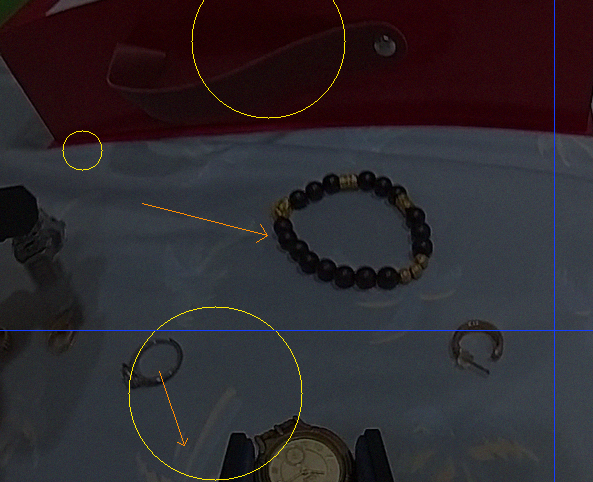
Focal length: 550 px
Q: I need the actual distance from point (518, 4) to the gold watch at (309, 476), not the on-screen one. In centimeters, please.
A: 19.6
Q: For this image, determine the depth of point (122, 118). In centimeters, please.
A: 31.4
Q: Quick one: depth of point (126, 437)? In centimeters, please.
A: 18.5
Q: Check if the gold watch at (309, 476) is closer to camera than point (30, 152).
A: Yes
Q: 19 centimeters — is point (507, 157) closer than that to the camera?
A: No
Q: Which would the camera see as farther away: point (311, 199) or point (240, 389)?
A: point (311, 199)
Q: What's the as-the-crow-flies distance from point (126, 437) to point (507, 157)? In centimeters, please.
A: 19.6
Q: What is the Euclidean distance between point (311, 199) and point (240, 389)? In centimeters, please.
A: 9.3
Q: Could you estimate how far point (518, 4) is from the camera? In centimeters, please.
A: 20.2
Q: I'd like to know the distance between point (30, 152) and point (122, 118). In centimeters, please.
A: 9.0
